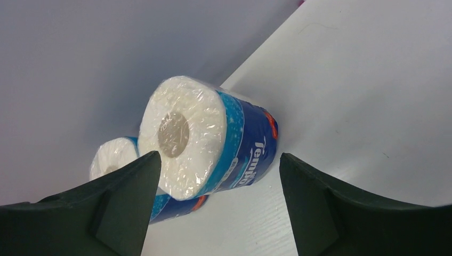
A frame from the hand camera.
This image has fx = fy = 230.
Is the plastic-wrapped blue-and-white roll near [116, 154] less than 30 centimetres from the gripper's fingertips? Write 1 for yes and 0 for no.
1
